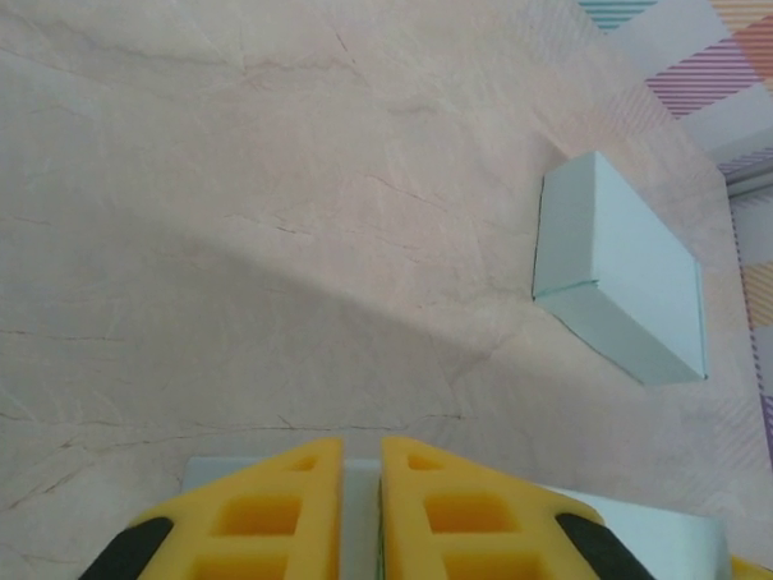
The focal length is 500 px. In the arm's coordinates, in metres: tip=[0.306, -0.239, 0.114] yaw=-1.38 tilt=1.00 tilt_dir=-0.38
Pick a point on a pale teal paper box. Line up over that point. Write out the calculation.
Pale teal paper box: pixel (615, 274)
Where the gripper would land: (168, 457)
Gap right in the image ≈ 0.241 m
Gap up in the image ≈ 0.102 m
Image right, in the arm's axes = (cos(yaw), sin(yaw)) = (cos(-1.38), sin(-1.38)) = (0.190, -0.982)
Image up, in the arm's axes = (-sin(yaw), cos(yaw)) = (0.982, 0.190)
Move = gap right × image right + gap up × image up = 0.241 × (0.190, -0.982) + 0.102 × (0.982, 0.190) = (0.146, -0.217) m
Goal = tip + move = (0.306, -0.239) + (0.146, -0.217) = (0.452, -0.456) m
Distance to move = √(0.146² + (-0.217)²) = 0.262 m
Lined up to begin with (within 0.02 m)? 0.262 ≥ 0.02, so no
